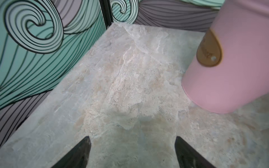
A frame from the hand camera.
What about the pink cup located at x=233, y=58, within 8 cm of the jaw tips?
No
